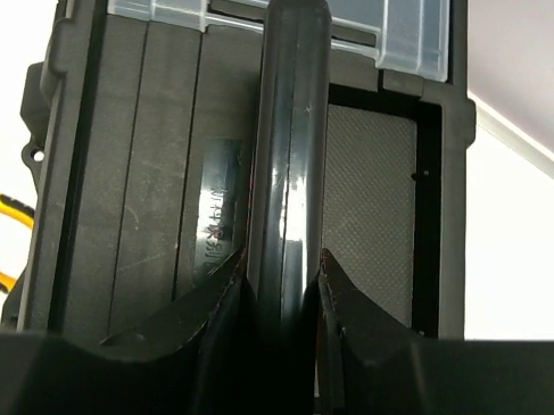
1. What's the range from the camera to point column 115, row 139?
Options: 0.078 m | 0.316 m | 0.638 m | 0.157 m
0.157 m
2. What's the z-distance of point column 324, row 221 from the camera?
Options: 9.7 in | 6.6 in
6.6 in
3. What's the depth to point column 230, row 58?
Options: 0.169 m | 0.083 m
0.169 m
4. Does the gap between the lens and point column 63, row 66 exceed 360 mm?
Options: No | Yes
No
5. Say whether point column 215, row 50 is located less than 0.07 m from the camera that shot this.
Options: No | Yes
No
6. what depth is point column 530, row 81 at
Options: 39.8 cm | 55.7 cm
39.8 cm
